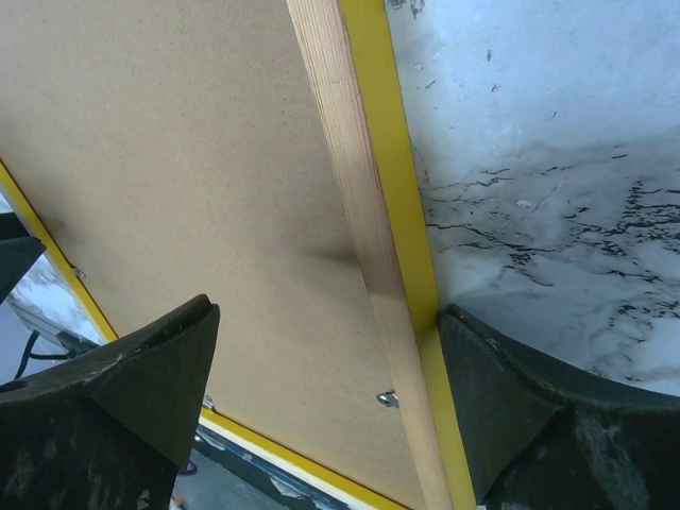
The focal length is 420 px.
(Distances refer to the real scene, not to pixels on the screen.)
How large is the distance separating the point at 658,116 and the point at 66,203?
0.317 m

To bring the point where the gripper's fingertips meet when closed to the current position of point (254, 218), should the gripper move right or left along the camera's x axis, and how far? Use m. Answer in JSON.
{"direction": "left", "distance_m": 0.031}

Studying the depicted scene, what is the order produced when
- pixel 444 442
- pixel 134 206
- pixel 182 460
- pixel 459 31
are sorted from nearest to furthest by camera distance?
pixel 459 31
pixel 182 460
pixel 444 442
pixel 134 206

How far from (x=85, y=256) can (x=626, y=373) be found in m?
0.338

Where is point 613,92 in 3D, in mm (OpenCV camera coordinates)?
(58, -36, 89)

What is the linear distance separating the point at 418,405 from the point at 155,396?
3.70 inches

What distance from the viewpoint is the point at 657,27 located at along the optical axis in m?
0.080

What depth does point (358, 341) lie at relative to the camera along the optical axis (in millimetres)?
176

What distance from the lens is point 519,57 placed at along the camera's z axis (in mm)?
95

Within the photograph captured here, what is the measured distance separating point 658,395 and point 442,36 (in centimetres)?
8.9

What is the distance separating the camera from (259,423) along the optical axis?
0.288 m

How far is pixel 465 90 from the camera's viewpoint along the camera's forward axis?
0.106 m

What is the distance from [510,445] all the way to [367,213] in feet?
0.227

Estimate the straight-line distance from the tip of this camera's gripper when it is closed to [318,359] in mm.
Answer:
60

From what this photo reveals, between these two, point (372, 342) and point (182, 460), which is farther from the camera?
point (372, 342)

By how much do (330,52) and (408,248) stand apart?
59mm

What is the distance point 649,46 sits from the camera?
8.2 centimetres

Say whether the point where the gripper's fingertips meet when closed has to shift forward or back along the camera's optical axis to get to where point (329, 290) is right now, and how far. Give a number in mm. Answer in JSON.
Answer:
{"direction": "forward", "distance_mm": 20}

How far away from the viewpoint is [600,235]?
106mm

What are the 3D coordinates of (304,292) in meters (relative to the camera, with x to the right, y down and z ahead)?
(-0.017, 0.015, 0.179)

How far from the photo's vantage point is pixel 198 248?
21.0 centimetres

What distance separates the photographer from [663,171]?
3.60 inches

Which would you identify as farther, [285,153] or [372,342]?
[372,342]

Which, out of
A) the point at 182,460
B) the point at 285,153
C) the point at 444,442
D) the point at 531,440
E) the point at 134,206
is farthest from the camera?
the point at 134,206

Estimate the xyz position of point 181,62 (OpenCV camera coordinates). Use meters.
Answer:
(-0.058, -0.071, 0.149)

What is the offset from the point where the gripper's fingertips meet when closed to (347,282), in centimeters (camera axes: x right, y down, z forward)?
(0.8, -1.0, 1.1)

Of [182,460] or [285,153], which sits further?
[285,153]
